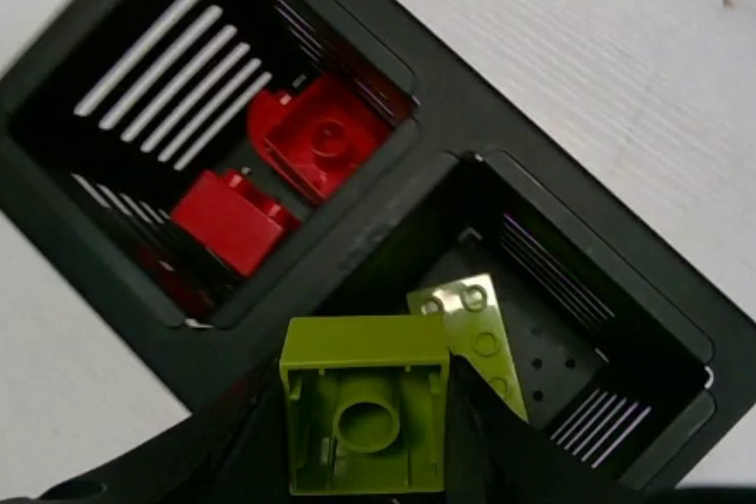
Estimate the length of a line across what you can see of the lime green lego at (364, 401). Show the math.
Real span ≈ 3.6 cm
Edges: (363, 318), (367, 493)
Span in the image = √((367 − 363)² + (493 − 318)²) = 175 px
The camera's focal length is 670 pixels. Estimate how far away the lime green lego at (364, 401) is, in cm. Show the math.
Depth = focal length × real span ÷ span in the image = 670 × 3.6 ÷ 175 = 13.8 cm
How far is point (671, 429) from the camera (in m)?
0.15
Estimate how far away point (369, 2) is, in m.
0.16
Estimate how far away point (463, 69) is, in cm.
15.8
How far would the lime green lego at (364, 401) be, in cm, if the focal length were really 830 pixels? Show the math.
Depth = focal length × real span ÷ span in the image = 830 × 3.6 ÷ 175 = 17.1 cm
